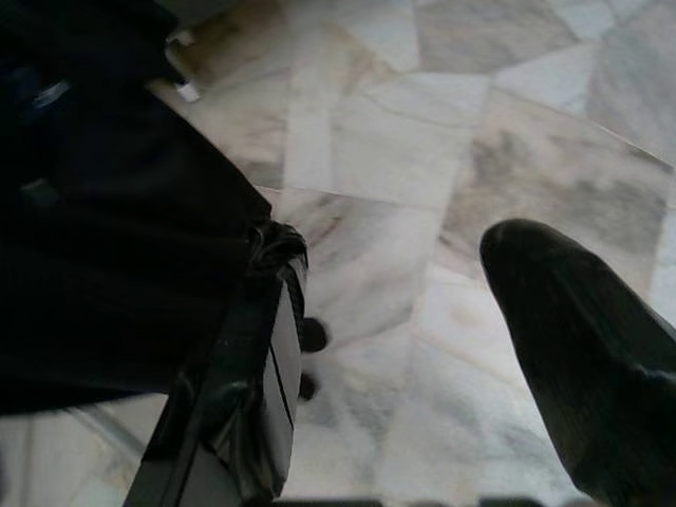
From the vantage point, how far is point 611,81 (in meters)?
0.742

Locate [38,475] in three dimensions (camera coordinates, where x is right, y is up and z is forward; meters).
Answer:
(-0.585, -0.443, 0.840)

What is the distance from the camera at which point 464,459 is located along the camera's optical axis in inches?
23.48

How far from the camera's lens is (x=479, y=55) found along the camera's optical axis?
838mm

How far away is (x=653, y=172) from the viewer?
64.9cm

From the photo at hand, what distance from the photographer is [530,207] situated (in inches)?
27.28

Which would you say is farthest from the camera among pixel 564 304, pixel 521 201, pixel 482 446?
pixel 521 201

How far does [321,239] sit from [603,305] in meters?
0.756

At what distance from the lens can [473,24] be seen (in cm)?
86.5

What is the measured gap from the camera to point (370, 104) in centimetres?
88.6

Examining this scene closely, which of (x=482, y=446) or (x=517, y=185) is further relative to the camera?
(x=517, y=185)

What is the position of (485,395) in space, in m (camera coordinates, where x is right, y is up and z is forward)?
(0.212, -0.211, 0.616)

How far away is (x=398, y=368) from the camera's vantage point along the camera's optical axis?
670 mm

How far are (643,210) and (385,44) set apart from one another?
1.968 ft

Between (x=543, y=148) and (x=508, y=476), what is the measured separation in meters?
0.517

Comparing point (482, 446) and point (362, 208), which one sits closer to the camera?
point (482, 446)

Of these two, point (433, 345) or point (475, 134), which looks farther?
point (475, 134)

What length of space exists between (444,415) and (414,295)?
0.618 ft

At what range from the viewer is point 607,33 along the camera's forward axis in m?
0.780

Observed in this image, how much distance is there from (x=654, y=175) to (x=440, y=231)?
12.80 inches

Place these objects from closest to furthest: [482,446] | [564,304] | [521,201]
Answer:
[564,304] → [482,446] → [521,201]

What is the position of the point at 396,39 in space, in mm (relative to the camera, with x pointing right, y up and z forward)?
(126, 451, 920)

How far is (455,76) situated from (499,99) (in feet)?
0.334
